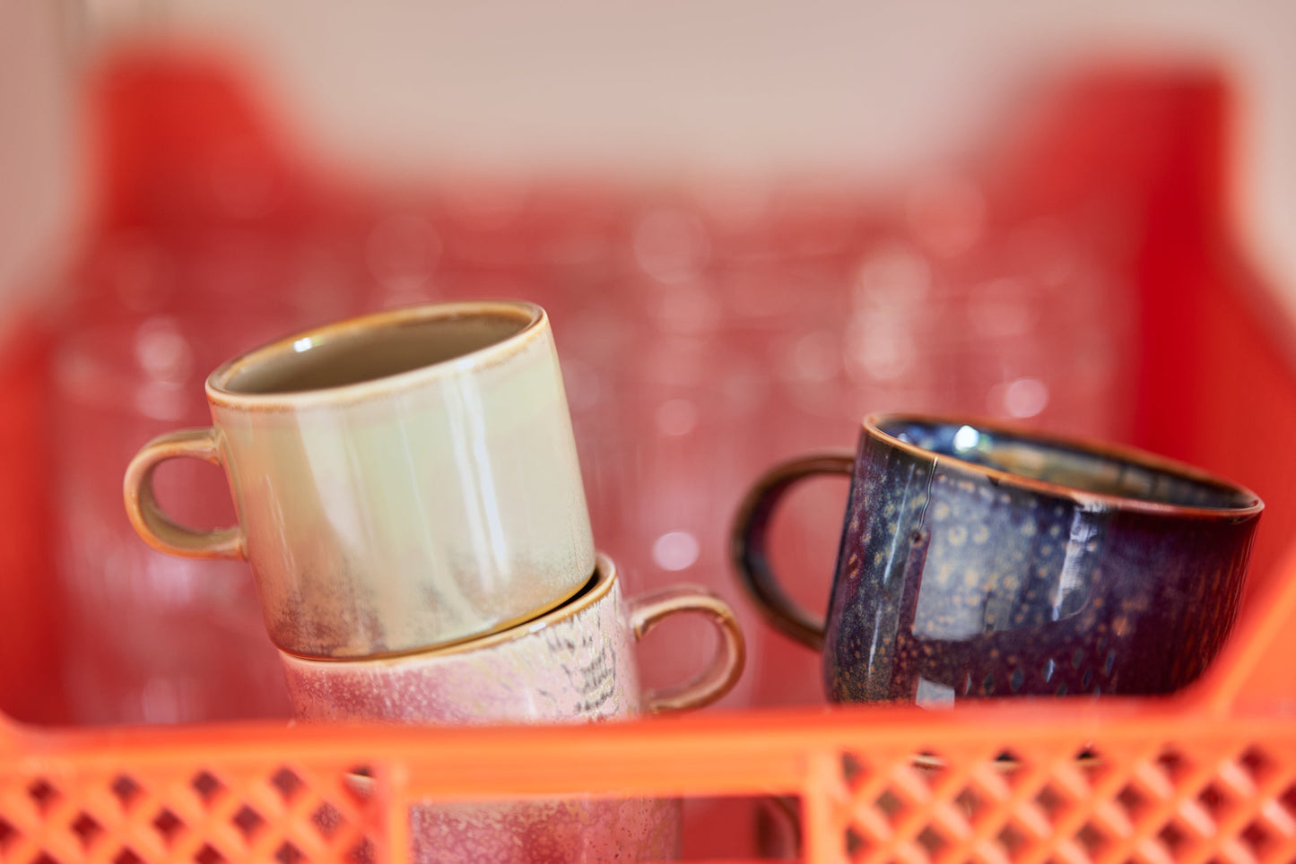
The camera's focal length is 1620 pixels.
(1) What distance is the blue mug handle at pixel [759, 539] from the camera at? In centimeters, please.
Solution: about 41.1 centimeters
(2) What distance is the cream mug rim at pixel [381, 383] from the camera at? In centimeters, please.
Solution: about 31.8 centimeters
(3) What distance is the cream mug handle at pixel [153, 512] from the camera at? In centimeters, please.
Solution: about 35.6 centimeters
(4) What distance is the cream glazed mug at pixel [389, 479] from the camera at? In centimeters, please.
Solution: about 32.4 centimeters
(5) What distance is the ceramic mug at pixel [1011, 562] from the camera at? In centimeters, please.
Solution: about 33.3 centimeters
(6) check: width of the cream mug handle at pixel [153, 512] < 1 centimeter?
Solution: no
